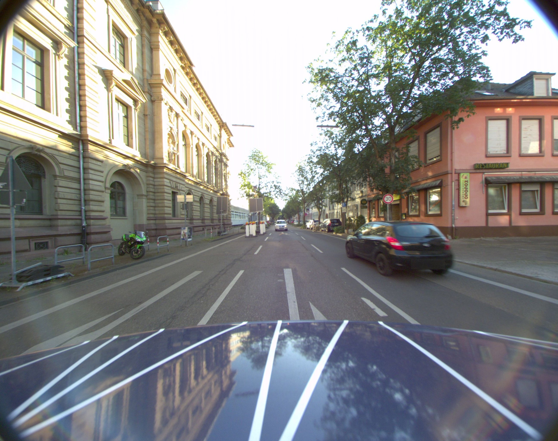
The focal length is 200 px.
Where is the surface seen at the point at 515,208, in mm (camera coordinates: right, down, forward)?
(14500, -869, 12053)

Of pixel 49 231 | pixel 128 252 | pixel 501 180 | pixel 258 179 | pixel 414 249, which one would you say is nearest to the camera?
pixel 414 249

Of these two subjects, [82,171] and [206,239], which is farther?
[206,239]

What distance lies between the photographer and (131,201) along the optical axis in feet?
44.6

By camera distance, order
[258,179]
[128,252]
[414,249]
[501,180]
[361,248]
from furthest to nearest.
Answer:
1. [258,179]
2. [501,180]
3. [128,252]
4. [361,248]
5. [414,249]

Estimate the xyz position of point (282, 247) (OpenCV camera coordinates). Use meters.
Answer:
(0.15, 1.49, 11.76)

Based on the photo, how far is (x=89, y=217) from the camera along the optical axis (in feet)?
32.7

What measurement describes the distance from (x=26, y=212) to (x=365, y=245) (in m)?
13.6

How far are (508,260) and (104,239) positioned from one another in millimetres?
18297

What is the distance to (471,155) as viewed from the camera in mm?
11964

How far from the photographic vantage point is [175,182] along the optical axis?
1614 cm

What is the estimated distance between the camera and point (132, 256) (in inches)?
312

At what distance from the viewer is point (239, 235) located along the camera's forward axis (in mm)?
23099

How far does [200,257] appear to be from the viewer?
9283 mm

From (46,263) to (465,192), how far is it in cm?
2112

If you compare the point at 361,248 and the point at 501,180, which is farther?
the point at 501,180

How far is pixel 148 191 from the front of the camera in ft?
46.3

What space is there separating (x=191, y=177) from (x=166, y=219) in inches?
283

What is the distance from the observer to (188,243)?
14564mm

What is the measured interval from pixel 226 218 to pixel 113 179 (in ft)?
62.5

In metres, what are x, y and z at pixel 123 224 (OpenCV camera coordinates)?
(-10.29, 0.12, 12.90)

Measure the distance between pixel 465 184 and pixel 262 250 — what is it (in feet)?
41.9

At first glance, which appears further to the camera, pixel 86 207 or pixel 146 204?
pixel 146 204
